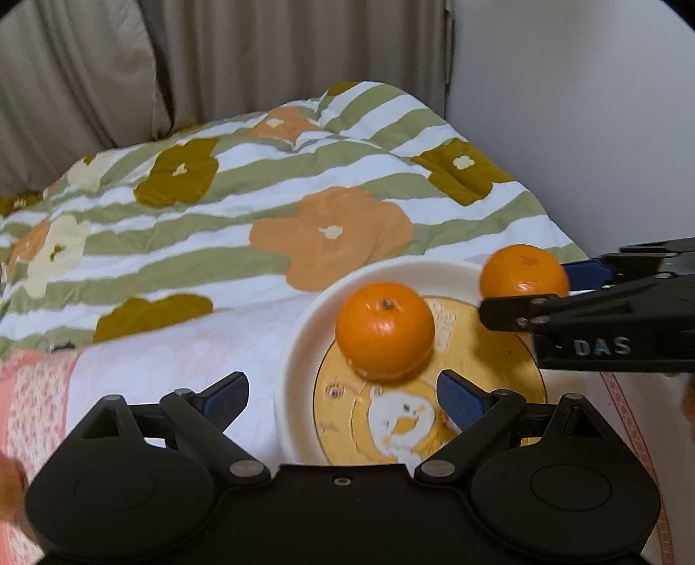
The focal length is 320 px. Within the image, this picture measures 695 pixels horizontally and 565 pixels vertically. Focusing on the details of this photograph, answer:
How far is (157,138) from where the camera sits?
86.0cm

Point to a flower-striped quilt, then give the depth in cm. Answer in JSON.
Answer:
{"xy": [243, 208], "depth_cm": 62.0}

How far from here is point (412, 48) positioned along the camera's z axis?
3.052 feet

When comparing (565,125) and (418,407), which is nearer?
(418,407)

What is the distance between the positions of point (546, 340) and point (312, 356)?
143mm

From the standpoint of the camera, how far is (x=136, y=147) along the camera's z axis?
779 millimetres

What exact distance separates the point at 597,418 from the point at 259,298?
1.531 ft

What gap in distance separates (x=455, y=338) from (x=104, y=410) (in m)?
0.215

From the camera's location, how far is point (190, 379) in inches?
8.53

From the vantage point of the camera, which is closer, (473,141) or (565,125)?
(565,125)

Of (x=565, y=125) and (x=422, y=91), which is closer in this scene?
(x=565, y=125)

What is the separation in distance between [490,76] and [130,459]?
1.190 metres

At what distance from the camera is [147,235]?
60.1 centimetres

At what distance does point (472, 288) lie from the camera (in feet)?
0.765

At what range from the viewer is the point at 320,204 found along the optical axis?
0.608 metres

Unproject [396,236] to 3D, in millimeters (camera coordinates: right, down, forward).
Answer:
(94, -114, 549)

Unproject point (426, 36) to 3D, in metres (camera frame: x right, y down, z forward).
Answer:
(0.310, -0.983, 0.869)

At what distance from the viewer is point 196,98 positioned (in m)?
0.880
